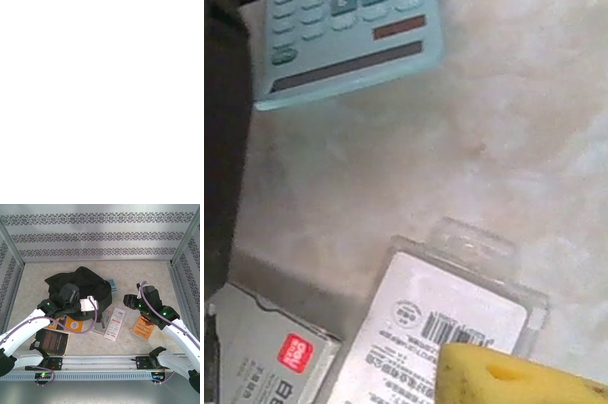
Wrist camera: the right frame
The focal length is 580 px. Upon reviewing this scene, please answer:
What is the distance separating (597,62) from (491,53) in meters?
0.059

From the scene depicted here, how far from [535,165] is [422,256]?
0.262 feet

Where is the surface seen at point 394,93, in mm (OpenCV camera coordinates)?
(-8, -69, 369)

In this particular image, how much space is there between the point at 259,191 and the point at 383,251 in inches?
3.76

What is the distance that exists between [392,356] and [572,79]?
18.4cm

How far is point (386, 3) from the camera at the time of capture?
36.2 centimetres

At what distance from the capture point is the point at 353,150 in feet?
1.195

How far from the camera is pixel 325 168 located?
365 mm

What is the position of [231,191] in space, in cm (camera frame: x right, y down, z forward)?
(-6.8, -0.4, 21.9)

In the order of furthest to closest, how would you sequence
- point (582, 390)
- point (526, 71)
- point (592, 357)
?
point (526, 71)
point (592, 357)
point (582, 390)

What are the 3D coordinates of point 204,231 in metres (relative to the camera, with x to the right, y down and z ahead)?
(-0.074, 0.011, 0.206)

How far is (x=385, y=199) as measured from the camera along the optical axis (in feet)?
1.147

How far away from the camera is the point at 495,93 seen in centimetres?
35.2

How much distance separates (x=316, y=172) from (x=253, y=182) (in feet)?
0.149

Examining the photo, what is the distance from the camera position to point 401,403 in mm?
311

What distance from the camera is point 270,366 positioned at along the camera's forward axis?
0.981 feet

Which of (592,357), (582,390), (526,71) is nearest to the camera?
(582,390)

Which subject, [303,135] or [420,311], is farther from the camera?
[303,135]

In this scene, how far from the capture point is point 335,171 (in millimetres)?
363

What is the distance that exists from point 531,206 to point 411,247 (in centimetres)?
6.8

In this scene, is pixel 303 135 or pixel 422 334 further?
pixel 303 135

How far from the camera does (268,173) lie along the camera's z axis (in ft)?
1.229
